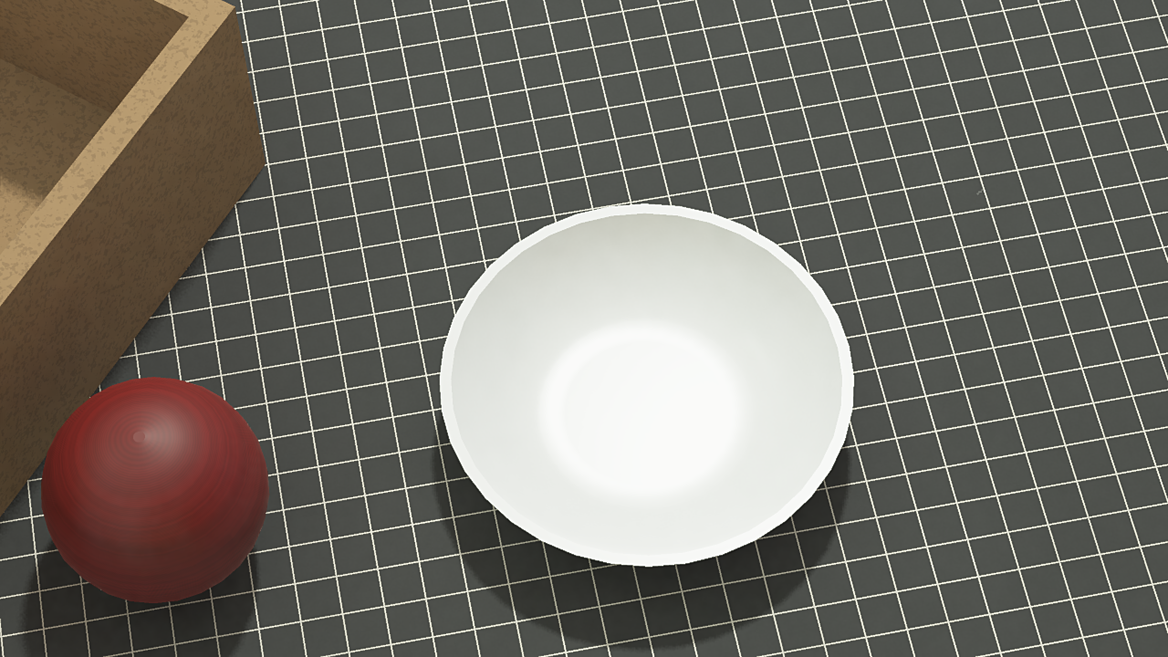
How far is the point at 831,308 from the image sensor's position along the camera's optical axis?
2.470 ft

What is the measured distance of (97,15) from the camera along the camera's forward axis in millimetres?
766

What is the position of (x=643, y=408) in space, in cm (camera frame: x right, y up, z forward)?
(1.6, -2.2, 76.0)

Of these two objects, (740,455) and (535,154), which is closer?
(740,455)

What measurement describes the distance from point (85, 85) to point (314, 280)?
0.090 m

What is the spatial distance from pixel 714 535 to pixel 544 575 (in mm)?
47

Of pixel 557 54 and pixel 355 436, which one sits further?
pixel 557 54

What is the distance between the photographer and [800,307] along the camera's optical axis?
75.9 centimetres

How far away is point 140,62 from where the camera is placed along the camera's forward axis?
0.775m

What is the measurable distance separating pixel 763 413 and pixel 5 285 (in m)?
0.204

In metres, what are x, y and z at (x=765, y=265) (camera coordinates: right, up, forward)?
(0.049, 0.017, 0.764)

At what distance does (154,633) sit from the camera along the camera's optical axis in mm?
732

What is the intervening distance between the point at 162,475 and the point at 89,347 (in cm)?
7.4

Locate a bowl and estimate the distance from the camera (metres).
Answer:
[646,384], 0.763 metres

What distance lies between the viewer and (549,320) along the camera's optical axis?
770 mm

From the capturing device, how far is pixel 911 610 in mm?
733

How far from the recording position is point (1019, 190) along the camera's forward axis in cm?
79.8
